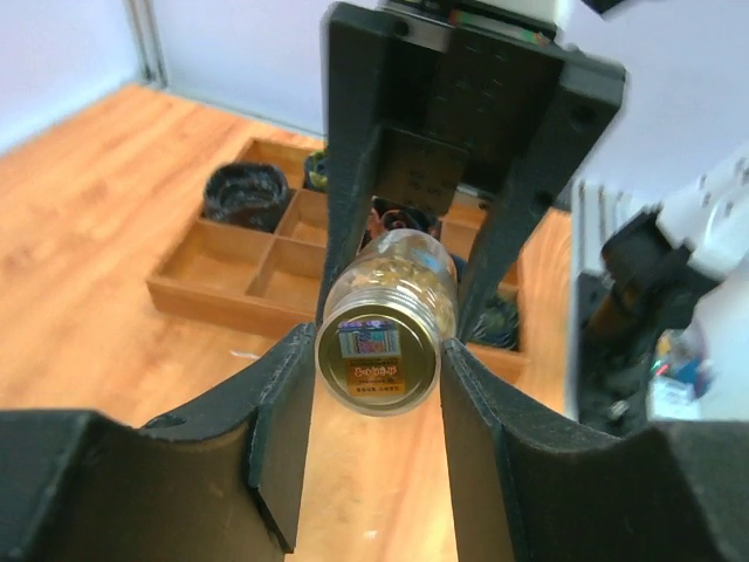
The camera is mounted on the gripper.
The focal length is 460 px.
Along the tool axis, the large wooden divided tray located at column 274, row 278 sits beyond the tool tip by 22.9 centimetres.
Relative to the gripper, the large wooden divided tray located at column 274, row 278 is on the left.
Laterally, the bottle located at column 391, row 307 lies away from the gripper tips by 0.4 centimetres right.
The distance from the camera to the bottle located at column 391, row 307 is 13.5 centimetres.
